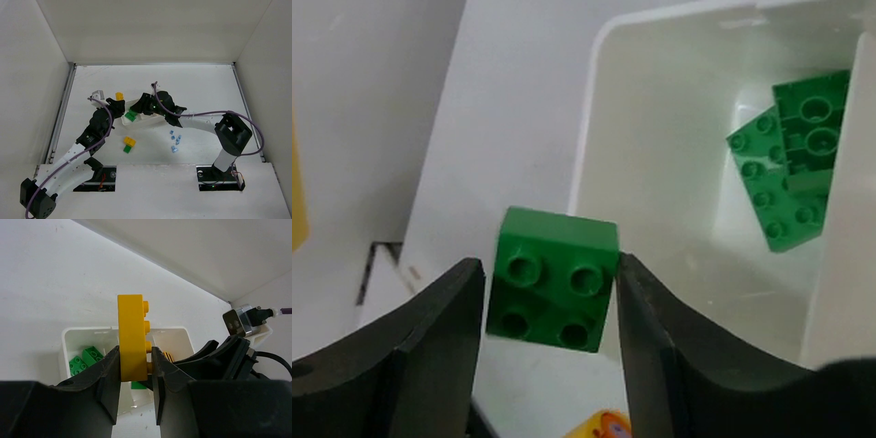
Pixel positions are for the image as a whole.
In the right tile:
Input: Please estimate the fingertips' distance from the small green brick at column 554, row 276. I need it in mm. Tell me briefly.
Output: The small green brick at column 554, row 276 sits 8 millimetres from the gripper's fingertips.
